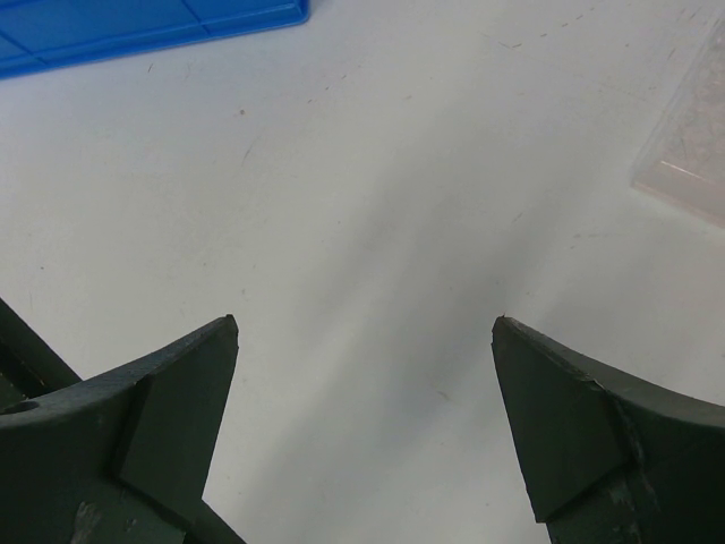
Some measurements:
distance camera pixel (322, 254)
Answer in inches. I'd say 12.7 in.
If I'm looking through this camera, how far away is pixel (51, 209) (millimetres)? About 384 mm from the camera.
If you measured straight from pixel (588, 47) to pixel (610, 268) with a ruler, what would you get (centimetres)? Somewhere around 15.6 cm.
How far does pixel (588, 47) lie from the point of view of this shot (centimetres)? About 30.5 cm.
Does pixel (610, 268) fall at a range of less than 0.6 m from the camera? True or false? True.
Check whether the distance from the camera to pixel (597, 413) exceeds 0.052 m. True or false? True.
